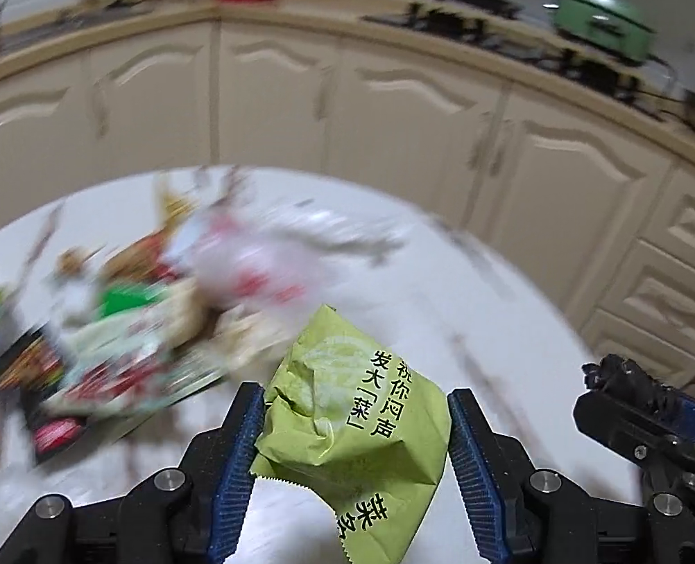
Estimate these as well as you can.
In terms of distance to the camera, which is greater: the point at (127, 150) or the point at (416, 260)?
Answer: The point at (127, 150)
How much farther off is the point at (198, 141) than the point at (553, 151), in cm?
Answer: ~39.6 centimetres
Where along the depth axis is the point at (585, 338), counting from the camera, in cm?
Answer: ~108.7 centimetres
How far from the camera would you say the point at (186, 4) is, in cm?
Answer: ~111.0 centimetres
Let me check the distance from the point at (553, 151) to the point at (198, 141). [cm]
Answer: ~100.8 centimetres
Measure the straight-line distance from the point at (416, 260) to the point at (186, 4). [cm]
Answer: ~124.1 centimetres
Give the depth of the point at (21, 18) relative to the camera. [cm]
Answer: ~93.3 centimetres
